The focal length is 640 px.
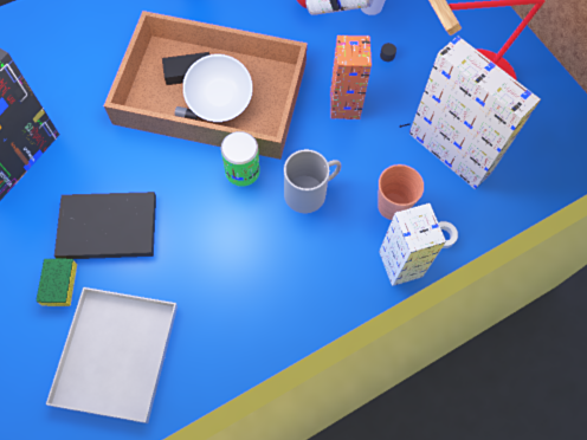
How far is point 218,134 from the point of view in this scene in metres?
1.337

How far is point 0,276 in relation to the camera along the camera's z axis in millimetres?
1272

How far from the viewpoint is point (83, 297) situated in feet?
4.078

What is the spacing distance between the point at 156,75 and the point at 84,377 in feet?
2.221

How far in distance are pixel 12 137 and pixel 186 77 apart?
36.9 cm

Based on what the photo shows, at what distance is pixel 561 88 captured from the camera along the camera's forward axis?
4.803ft

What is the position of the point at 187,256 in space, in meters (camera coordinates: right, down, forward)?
(-0.213, 0.072, 1.293)

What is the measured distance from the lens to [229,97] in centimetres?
141.5

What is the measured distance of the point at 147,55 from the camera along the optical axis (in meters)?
1.475

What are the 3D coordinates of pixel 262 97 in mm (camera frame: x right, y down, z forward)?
(-71, -277, 1436)

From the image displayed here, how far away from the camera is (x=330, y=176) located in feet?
4.362

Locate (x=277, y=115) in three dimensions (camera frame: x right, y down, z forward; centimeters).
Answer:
(-3.5, -23.4, 141.9)

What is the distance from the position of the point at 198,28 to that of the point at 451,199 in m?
0.678

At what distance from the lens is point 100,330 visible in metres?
1.231

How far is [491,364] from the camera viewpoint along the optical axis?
192.6 cm
